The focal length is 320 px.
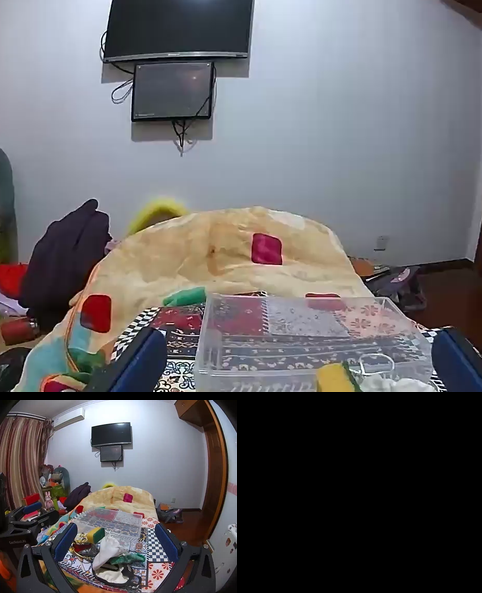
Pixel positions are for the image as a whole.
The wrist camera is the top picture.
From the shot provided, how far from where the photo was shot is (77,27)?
1390 mm

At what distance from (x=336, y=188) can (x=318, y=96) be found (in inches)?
20.79

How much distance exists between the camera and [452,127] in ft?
5.774

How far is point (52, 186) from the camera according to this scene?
4.999ft

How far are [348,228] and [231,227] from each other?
3.734ft

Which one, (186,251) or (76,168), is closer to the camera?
(186,251)

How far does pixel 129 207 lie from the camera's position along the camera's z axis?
63.29 inches

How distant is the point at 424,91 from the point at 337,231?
1.062m

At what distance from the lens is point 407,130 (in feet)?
5.662

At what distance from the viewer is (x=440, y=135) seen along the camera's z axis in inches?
69.34

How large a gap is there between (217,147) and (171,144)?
0.766ft

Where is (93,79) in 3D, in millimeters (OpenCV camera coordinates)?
(-787, -616, 1463)

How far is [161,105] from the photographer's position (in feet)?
4.806

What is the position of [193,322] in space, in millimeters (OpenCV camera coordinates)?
(-82, 202, 486)

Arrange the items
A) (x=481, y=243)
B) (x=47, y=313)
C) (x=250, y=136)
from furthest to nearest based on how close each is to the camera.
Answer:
(x=481, y=243), (x=250, y=136), (x=47, y=313)

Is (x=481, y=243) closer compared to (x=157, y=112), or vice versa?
(x=157, y=112)

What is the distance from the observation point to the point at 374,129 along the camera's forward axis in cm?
169.9

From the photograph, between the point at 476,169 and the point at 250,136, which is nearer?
the point at 250,136

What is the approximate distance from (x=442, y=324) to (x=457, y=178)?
1.067 meters

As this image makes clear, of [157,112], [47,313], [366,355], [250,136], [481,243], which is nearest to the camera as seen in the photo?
[366,355]

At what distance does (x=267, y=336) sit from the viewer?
16.33 inches

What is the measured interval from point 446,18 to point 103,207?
2.450 m

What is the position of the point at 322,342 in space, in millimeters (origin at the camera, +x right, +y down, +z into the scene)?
(113, 211, 414)
